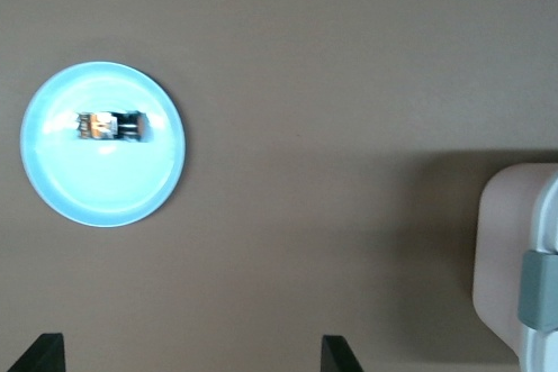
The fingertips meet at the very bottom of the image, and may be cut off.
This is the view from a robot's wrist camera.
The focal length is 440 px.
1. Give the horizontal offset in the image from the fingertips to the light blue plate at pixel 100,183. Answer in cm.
left by 13.0 cm
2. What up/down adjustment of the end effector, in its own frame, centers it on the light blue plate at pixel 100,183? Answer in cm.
up by 4.5 cm
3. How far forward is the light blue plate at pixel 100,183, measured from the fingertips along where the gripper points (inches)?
13.7 in
